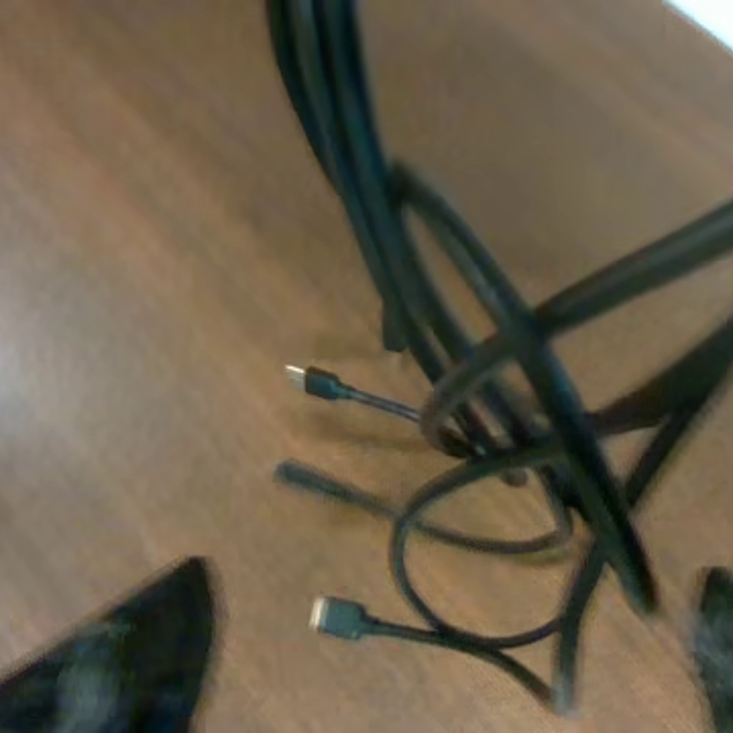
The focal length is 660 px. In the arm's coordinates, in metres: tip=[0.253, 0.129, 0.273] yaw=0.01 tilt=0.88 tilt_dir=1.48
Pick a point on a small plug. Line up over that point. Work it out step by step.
Small plug: at (341, 619)
Spot straight below the gripper: (397, 659)
Error right in the picture ≈ -0.031 m
Error up in the picture ≈ 0.018 m
Picture right, in the arm's axes = (cos(yaw), sin(yaw)) = (cos(0.01), sin(0.01)) = (1.000, 0.010)
Picture up, in the arm's axes = (-sin(yaw), cos(yaw)) = (-0.010, 1.000)
Move = error right * picture right + error up * picture up = -0.031 * (1.000, 0.010) + 0.018 * (-0.010, 1.000) = (-0.031, 0.018) m
Goal = tip + move = (0.253, 0.129) + (-0.031, 0.018) = (0.222, 0.147) m
Distance to move = sqrt((-0.031)^2 + 0.018^2) = 0.036 m
Lined up already (within 0.02 m)? 0.036 >= 0.02, so no
